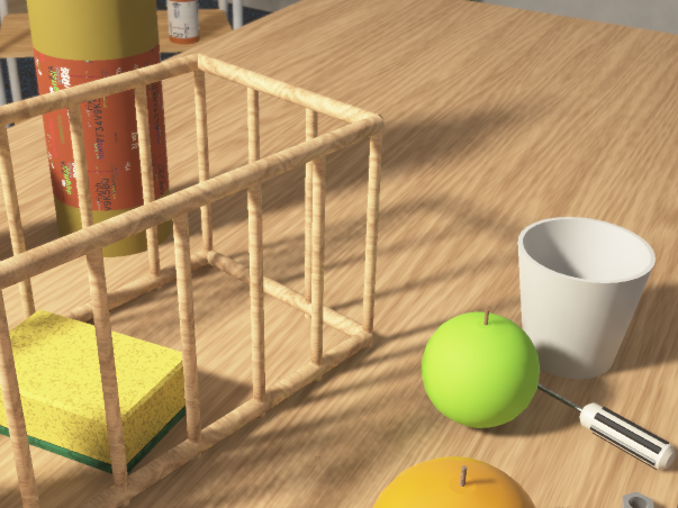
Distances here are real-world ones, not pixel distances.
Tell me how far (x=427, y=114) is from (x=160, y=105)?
0.384m

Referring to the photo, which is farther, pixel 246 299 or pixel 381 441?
pixel 246 299

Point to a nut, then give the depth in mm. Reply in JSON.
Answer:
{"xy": [640, 505], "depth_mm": 511}

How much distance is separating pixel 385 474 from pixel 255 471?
7.2cm

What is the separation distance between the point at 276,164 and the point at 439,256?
10.92 inches

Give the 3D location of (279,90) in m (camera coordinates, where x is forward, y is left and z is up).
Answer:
(0.606, 0.037, 0.103)

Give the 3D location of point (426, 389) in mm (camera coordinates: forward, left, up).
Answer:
(563, -52, -80)

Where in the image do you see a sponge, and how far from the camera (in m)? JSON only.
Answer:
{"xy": [75, 390], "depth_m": 0.534}

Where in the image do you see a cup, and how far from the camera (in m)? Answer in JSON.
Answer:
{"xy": [580, 308], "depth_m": 0.579}

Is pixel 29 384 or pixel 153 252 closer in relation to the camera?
pixel 29 384

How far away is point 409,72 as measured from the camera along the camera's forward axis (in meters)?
1.145

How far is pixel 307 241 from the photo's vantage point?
25.27 inches

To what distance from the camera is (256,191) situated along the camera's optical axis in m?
0.502

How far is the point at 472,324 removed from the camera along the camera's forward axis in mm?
553

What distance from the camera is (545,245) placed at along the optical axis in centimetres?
63.9

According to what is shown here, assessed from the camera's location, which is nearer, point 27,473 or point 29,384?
point 27,473

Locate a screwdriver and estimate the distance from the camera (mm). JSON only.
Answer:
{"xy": [622, 433], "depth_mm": 547}

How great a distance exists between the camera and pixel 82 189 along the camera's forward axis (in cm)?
61.8

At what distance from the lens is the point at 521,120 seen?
101.6 centimetres

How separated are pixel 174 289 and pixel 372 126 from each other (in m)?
0.225

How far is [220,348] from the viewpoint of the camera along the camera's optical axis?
2.092 ft
